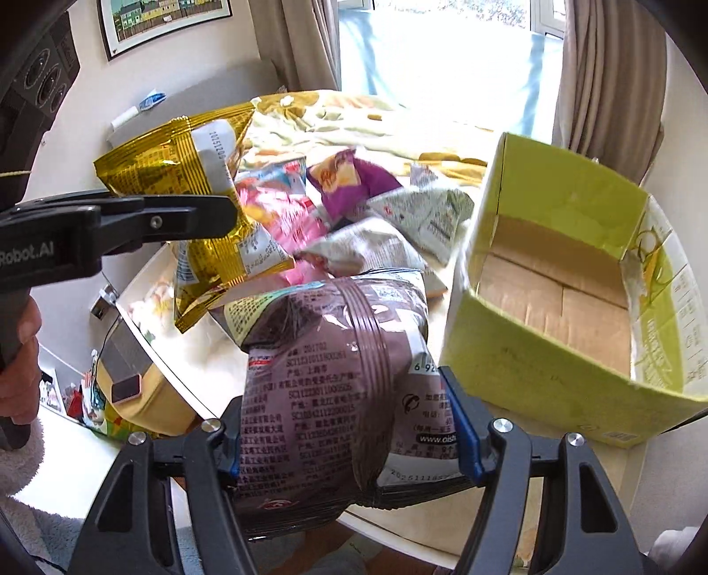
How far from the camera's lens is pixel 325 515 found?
7.7cm

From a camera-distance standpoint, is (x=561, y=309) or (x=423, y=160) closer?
(x=561, y=309)

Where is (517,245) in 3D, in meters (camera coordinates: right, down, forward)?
(0.203, -0.069, 0.289)

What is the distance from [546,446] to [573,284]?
0.284m

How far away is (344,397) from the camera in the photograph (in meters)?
0.075

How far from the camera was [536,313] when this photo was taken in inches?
9.15

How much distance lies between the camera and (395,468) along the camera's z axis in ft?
0.261

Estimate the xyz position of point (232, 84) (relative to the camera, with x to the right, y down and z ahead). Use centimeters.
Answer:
(-64.6, -114.5, 97.7)

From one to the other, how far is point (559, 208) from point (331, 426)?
398 mm

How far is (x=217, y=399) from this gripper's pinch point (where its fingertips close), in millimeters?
158

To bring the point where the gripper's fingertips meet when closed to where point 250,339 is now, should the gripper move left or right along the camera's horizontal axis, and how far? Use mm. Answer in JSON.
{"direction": "left", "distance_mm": 37}

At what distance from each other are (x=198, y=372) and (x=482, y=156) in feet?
3.120

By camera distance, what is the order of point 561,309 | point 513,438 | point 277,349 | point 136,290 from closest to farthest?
point 513,438
point 277,349
point 561,309
point 136,290

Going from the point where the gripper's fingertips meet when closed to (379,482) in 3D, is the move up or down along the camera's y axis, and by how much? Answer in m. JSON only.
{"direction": "down", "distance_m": 0.028}

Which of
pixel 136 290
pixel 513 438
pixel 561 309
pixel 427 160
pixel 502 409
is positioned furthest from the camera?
pixel 427 160

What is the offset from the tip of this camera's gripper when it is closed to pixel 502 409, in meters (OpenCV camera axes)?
(0.121, 0.054, 0.059)

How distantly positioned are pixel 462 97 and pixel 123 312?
5.361 ft

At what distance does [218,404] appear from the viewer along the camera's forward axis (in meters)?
0.208

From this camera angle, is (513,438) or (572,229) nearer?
(513,438)

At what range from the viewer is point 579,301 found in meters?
0.233

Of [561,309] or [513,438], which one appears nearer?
[513,438]

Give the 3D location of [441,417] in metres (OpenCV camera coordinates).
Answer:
(0.028, 0.037, 0.079)

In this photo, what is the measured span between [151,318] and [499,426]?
1.149 ft

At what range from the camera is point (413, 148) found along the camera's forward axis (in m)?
0.804

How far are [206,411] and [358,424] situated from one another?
0.193 metres

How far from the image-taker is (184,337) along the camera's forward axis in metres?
0.249

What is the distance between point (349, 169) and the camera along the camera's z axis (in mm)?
319
